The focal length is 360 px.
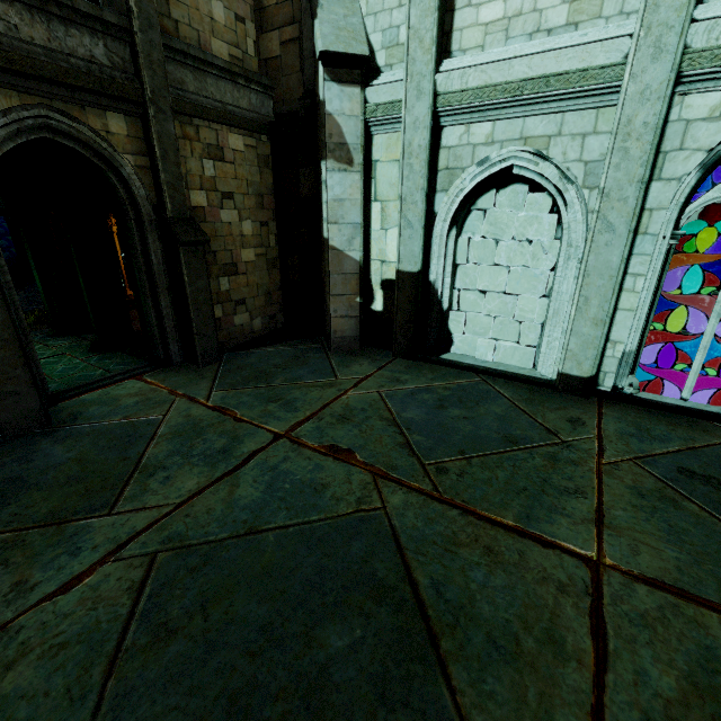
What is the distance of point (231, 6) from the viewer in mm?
7355

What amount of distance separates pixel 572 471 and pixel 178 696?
4.64 meters

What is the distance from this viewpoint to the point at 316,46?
658 cm

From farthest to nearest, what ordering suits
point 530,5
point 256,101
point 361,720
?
1. point 256,101
2. point 530,5
3. point 361,720

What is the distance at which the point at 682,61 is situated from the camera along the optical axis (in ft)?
15.7

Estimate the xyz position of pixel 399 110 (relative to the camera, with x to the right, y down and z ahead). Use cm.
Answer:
(74, -472, 682)

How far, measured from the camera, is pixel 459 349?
27.3 feet

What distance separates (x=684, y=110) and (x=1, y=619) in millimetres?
9483

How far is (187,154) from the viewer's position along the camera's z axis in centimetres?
701

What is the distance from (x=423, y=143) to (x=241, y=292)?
16.9ft

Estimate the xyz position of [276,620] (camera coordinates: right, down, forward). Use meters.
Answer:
(-0.68, 2.11, 2.93)

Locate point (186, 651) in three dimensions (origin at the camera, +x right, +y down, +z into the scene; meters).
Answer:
(-1.31, 2.19, 2.71)

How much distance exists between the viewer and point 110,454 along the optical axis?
4949 millimetres

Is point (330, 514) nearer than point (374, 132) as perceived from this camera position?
Yes

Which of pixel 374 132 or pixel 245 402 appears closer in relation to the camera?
pixel 245 402

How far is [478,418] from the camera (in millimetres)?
5887

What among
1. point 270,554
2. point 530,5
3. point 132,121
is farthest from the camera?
point 132,121

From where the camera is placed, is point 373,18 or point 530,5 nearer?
point 530,5

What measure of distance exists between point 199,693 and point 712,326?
26.0ft

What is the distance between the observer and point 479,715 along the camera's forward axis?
237 centimetres

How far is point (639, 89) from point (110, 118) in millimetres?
8066

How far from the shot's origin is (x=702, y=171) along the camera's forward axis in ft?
16.9

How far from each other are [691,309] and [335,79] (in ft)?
24.7
